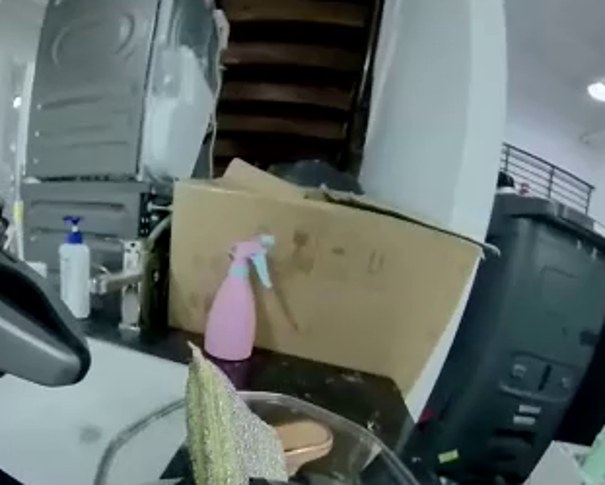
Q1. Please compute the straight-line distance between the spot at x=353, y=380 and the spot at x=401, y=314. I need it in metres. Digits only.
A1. 0.140

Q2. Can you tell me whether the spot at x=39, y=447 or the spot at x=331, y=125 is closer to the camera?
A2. spot at x=39, y=447

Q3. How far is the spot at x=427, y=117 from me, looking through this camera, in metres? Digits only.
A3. 1.005

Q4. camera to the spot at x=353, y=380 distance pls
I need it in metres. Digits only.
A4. 0.472

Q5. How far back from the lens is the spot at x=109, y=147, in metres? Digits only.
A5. 0.761

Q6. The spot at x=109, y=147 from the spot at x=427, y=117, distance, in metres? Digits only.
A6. 0.989

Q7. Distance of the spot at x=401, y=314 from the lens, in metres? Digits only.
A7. 0.495

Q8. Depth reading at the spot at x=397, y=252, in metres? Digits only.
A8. 0.474

